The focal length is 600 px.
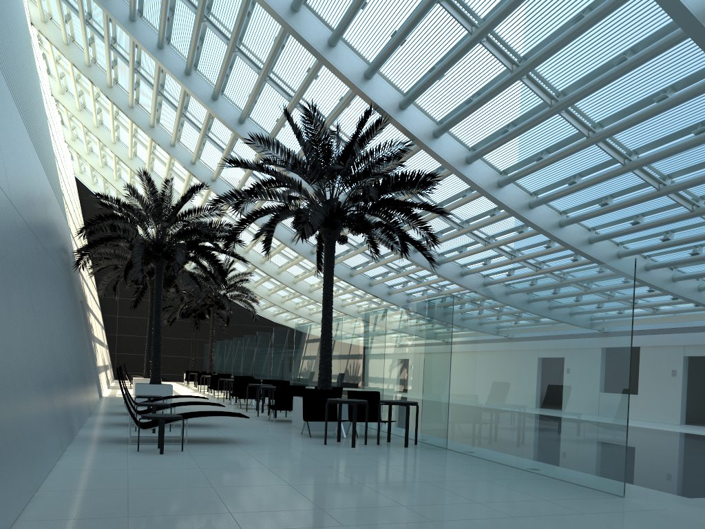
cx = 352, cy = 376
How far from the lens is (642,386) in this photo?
21235 mm

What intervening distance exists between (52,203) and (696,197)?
47.8 ft

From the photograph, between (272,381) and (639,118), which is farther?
(272,381)

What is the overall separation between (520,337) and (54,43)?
70.7ft

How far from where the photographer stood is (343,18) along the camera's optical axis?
11494 millimetres

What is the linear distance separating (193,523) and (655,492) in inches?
218

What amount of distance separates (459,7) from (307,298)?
25374 mm

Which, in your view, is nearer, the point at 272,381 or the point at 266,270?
the point at 272,381

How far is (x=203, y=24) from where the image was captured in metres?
15.2

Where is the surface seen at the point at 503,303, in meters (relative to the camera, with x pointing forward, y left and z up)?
(8.91, -2.24, 1.08)

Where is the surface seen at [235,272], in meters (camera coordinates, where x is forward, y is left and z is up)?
(35.89, 7.02, 6.21)

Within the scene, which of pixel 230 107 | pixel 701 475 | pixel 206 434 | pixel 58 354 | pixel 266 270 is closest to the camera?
pixel 701 475

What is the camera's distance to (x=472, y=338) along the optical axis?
9.67 meters

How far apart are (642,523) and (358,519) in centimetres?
259

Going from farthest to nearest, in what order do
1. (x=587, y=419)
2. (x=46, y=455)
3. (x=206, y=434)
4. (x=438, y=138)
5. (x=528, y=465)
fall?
(x=438, y=138)
(x=206, y=434)
(x=528, y=465)
(x=587, y=419)
(x=46, y=455)

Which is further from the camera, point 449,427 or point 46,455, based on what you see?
point 449,427

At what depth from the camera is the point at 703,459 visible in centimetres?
1095

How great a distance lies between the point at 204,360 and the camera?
3936 centimetres

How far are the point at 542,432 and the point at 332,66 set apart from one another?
8931 millimetres

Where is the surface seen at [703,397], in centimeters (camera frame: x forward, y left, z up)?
(2151, -1257, -77)

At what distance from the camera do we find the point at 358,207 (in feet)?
41.2

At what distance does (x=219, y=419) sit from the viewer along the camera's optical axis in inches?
555

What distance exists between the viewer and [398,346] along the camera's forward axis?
12324 mm
